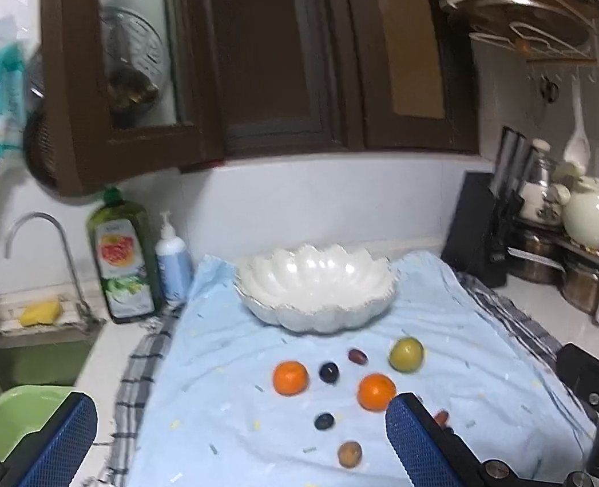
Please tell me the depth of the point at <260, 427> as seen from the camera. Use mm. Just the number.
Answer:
350
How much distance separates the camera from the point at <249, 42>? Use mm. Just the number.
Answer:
749
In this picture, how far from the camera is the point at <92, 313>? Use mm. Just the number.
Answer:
634
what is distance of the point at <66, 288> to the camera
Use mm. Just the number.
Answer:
651
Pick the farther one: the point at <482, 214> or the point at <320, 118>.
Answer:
point at <320, 118>
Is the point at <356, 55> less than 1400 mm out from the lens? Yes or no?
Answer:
yes
